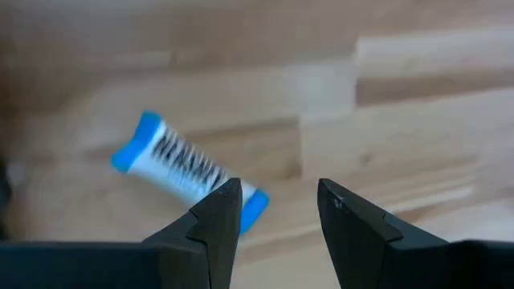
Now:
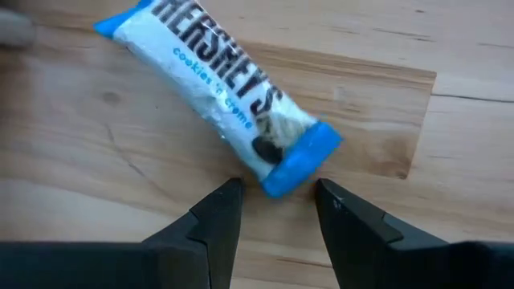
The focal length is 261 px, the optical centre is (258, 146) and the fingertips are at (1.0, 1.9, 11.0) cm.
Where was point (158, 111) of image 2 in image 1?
[139, 196]
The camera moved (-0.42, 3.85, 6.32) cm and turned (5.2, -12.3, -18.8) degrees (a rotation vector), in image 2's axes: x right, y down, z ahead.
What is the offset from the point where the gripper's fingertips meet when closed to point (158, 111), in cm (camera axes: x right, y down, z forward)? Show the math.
Match in image 1: (139, 196)
Lens distortion: small
With the camera's turn undone = (139, 196) rotated by (-5.2, 12.3, 18.8) degrees = (187, 186)
Parallax in y = 186 - 111 = 75 px
Pixels from centre = 186 - 146 = 40 px
Depth = (focal length * move down - pixels from centre * move ahead) / parallax = (261 * 3.85 - 40 * 6.32) / 75 = (1004.85 - 252.8) / 75 = 752.05 / 75 = 10.0 cm
Right of the camera = (x - centre x) * depth / focal length = (158 - 258) * 10.0 / 261 = -3.8 cm
Down from the camera = (y - centre y) * depth / focal length = (111 - 146) * 10.0 / 261 = -1.3 cm
Offset = (right, down, depth) - fingertips = (-3.8, -1.3, 10.0) - (1.0, 1.9, 11.0) = (-4.8, -3.2, -1.0) cm
Between the fingers? no
